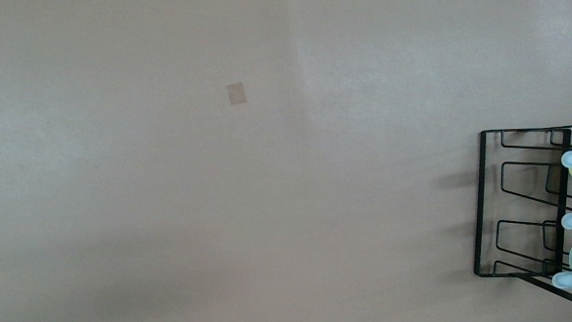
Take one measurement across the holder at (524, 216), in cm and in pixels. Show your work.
Physical size ≈ 23.1 cm
Edge pixels: (521, 279), (527, 127)
Size in pixels = √((527 - 521)² + (279 - 127)²) = 152 px
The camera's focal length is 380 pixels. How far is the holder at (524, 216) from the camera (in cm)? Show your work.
Distance from the camera = focal length · physical size / size in pixels = 380 · 23.1 / 152 = 57.8 cm
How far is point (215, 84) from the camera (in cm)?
56.4
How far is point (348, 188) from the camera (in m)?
0.583
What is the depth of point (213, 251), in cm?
59.0
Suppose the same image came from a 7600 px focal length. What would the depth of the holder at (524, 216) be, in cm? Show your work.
Distance from the camera = focal length · physical size / size in pixels = 7600 · 23.1 / 152 = 1155.0 cm
